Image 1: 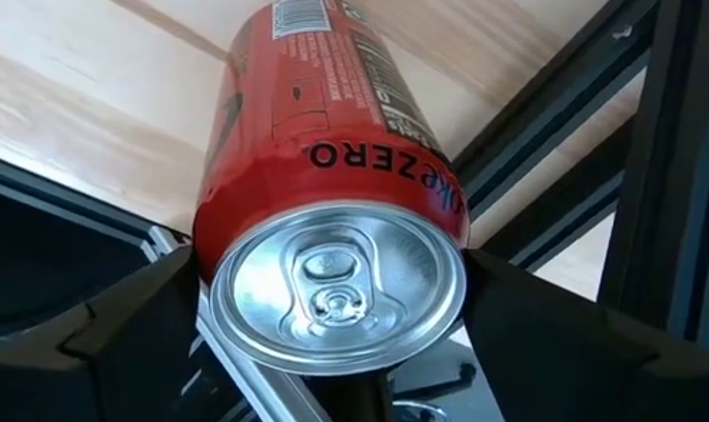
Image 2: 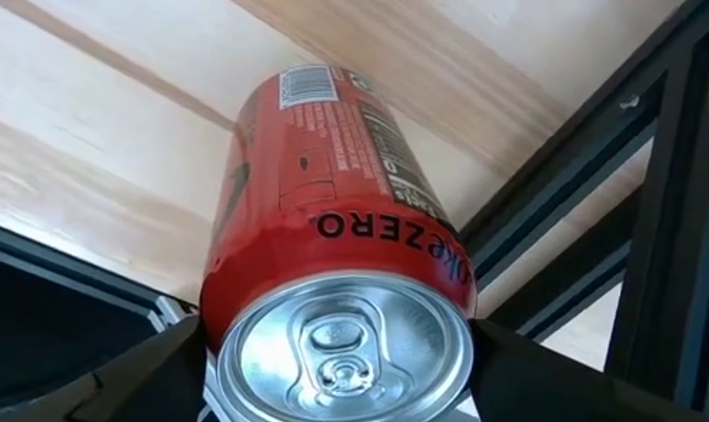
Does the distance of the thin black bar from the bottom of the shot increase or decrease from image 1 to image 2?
decrease

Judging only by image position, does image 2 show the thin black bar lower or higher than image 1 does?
lower

